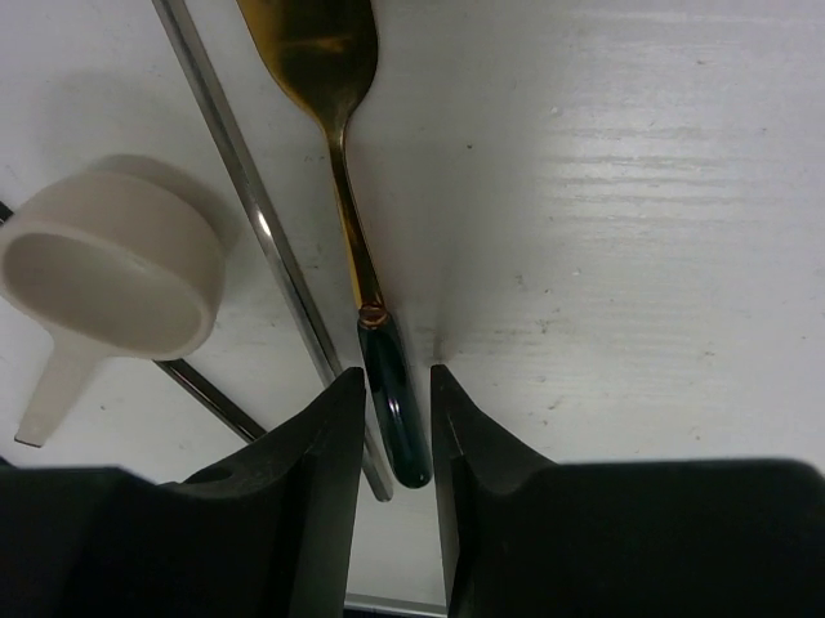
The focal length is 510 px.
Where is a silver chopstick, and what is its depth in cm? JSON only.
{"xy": [266, 232], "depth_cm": 12.5}
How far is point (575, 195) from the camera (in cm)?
10.9
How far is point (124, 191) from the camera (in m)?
0.11
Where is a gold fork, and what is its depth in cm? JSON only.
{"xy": [348, 205], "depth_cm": 11.5}
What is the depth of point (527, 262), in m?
0.12
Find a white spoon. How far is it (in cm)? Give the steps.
Location: (110, 277)
Edge pixels: (29, 199), (128, 356)
Apparent size = √((128 - 29)² + (356 - 199)²) = 186 px
Actual size ≈ 4.4 cm
Distance from the camera = focal length · actual size / apparent size = 510 · 4.4 / 186 = 12.1 cm
